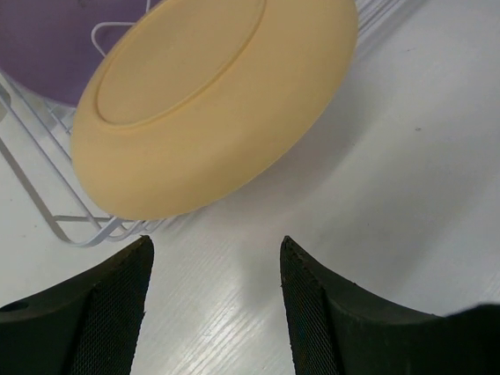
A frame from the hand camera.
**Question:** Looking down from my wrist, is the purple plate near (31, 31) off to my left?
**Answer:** yep

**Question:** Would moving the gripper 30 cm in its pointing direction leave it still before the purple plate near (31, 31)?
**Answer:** nope

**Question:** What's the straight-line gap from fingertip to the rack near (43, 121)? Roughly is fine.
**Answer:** 30 cm

